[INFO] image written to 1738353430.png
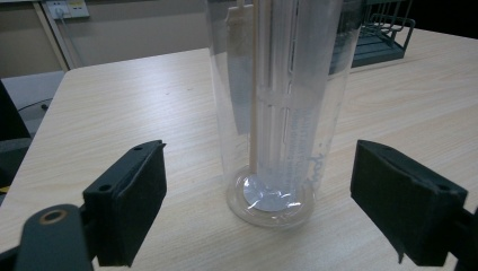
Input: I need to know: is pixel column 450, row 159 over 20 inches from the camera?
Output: No
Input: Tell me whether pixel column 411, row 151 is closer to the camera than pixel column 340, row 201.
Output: No
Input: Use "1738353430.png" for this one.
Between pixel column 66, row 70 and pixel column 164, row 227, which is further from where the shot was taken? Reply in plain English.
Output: I think pixel column 66, row 70.
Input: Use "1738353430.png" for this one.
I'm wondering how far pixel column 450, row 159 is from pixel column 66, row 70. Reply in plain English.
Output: Looks like 69.2 inches.
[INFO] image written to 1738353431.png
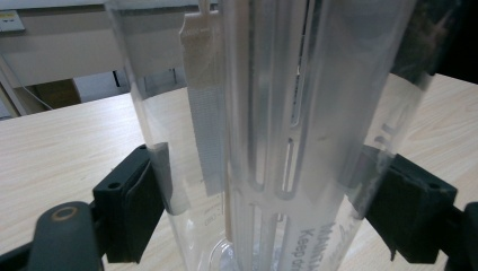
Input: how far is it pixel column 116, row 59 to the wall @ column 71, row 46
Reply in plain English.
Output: Estimated: 8.8 inches.
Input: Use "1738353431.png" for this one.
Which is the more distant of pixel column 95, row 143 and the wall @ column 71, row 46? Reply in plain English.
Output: The wall @ column 71, row 46 is deeper.
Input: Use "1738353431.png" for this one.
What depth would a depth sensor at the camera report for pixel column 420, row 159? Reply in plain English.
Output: Close to 11.3 inches.
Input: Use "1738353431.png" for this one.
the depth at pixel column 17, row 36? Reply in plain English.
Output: 46.9 inches or so.
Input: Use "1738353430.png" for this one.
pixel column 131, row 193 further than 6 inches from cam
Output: No
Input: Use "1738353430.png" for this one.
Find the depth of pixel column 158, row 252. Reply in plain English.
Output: Somewhere near 6.1 inches.
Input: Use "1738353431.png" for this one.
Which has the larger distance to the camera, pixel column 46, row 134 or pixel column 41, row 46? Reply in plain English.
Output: pixel column 41, row 46
